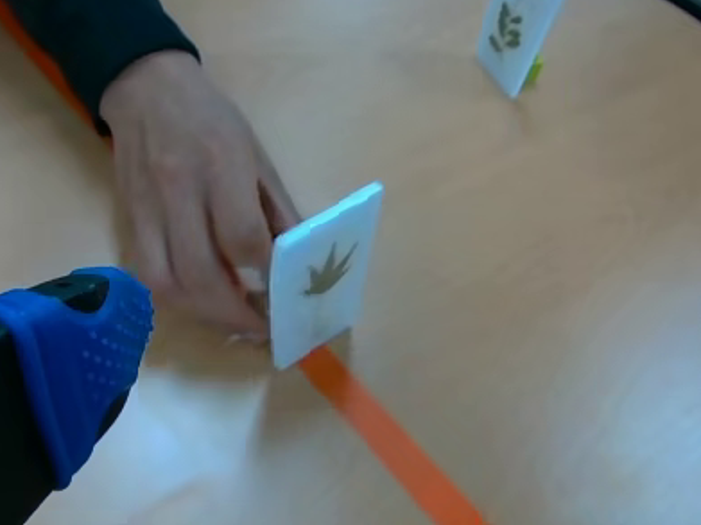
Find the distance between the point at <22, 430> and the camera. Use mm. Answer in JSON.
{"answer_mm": 87}
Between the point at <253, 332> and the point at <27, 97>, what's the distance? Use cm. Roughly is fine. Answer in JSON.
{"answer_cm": 21}
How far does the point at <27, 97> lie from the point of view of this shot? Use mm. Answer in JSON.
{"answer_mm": 414}
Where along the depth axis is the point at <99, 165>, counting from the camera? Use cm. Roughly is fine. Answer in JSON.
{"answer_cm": 39}
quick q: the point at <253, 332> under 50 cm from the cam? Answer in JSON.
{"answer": true}
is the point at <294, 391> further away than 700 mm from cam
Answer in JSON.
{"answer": false}
